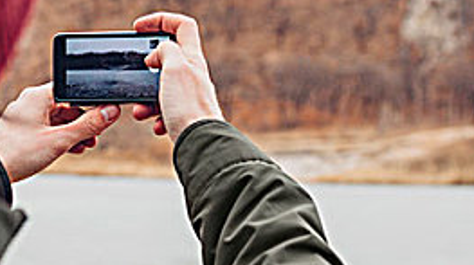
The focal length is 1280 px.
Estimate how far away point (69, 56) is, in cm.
153.8
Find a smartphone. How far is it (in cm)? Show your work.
Position in the image: (105, 67)
Edges: (53, 69), (155, 69)
Size in the image = 155 − 53 = 102 px
Actual size ≈ 12.3 cm
Distance from the camera = focal length × actual size ÷ size in the image = 1280 × 12.3 ÷ 102 = 154.4 cm
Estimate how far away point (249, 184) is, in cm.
118.5
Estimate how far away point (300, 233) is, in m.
1.148
